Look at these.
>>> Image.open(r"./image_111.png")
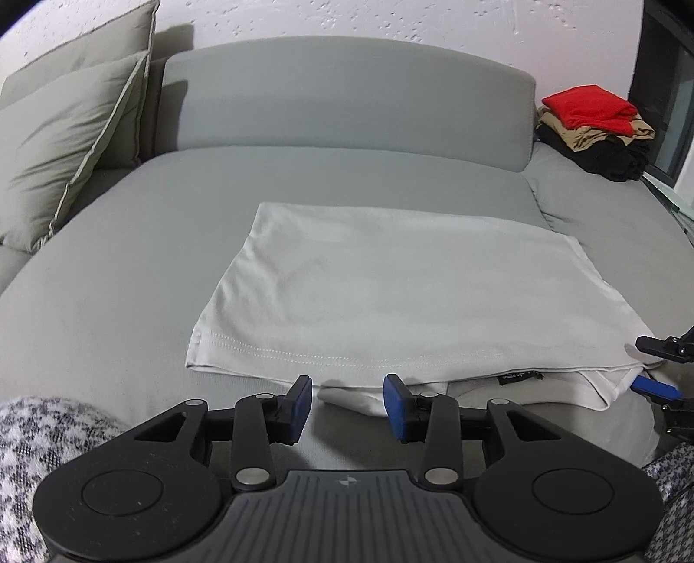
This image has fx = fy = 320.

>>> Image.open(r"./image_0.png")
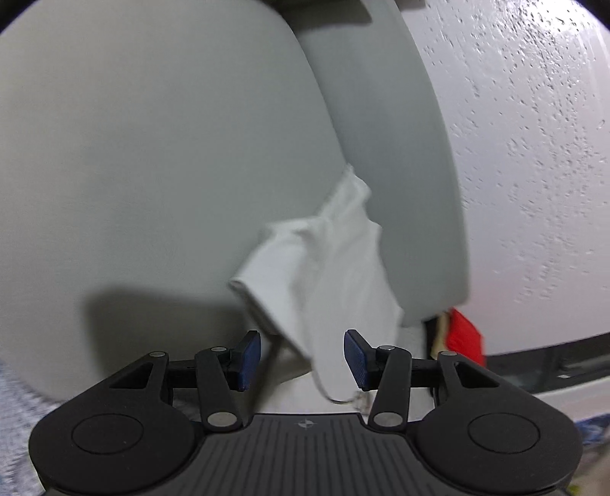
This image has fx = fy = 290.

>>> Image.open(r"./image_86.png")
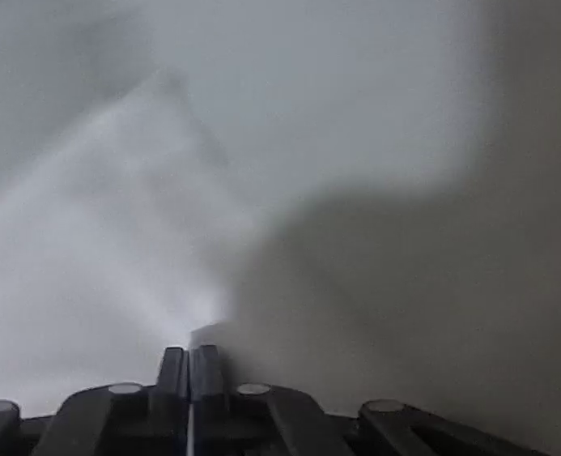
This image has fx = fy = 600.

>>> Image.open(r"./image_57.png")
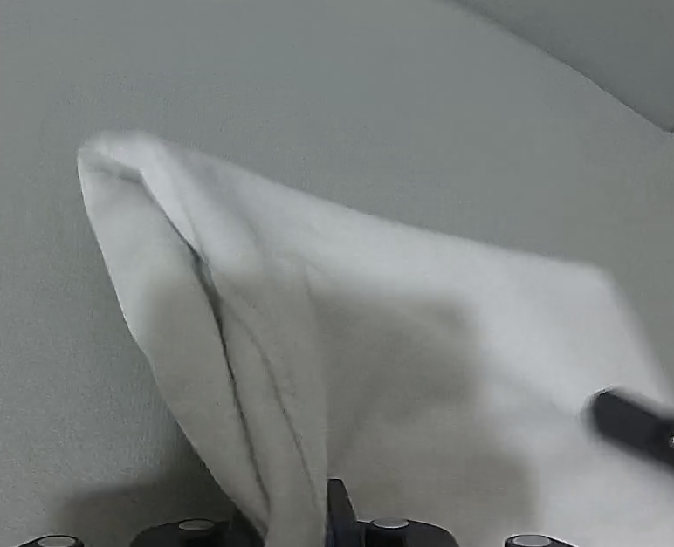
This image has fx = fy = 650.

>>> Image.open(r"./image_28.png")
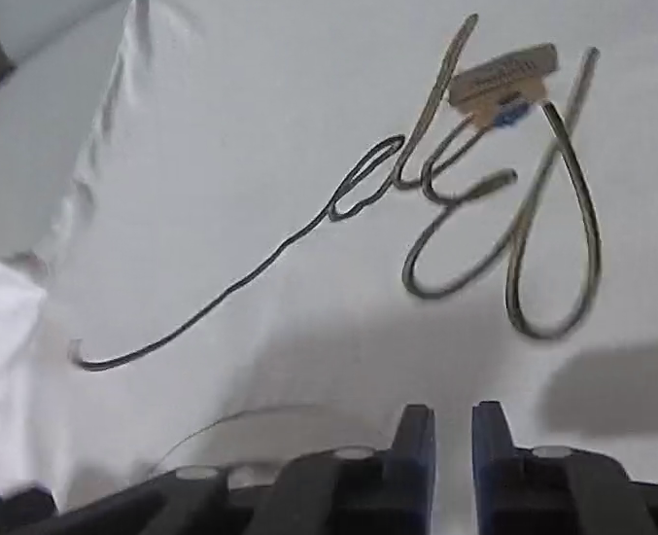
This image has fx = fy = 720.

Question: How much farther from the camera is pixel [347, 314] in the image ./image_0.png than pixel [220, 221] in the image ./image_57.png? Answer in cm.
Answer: 20.7 centimeters

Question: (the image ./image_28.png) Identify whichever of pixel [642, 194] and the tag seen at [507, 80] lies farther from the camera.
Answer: The tag seen at [507, 80]

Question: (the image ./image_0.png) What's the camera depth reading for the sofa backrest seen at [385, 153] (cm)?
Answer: 55.5 centimeters

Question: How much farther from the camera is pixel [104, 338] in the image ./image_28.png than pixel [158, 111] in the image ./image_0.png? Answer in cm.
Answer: 23.8 centimeters

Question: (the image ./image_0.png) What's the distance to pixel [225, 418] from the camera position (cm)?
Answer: 6.1 centimeters

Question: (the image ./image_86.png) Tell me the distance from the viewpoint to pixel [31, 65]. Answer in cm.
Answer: 32.7 centimeters

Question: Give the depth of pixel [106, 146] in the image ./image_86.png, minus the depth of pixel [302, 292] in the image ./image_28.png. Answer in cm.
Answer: -5.9 centimeters

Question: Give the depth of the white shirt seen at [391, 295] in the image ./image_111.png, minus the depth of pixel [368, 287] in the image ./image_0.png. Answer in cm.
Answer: -21.2 centimeters

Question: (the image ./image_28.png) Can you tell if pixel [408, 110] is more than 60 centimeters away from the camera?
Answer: No

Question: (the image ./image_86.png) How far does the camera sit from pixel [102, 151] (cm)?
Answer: 24.0 centimeters

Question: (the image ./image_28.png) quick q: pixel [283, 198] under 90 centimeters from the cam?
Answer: Yes

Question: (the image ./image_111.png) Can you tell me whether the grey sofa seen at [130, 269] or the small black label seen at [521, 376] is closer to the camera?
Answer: The small black label

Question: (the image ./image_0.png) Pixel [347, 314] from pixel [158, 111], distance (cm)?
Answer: 32.1 centimeters

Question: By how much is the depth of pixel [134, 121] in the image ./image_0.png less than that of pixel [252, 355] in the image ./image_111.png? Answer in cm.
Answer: 8.5 centimeters

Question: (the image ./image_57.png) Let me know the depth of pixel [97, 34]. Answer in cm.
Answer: 26.2 centimeters

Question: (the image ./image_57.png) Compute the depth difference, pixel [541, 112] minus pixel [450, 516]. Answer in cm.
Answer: 23.3 centimeters

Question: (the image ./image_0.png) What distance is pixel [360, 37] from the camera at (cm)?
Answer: 44.8 centimeters

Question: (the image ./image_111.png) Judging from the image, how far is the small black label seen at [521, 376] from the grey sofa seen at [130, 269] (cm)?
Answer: 37.2 centimeters

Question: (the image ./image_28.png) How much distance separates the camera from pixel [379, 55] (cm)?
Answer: 36.5 centimeters

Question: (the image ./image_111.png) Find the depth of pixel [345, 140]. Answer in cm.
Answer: 58.3 centimeters

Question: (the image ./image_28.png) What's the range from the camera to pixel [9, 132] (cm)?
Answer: 67.7 centimeters

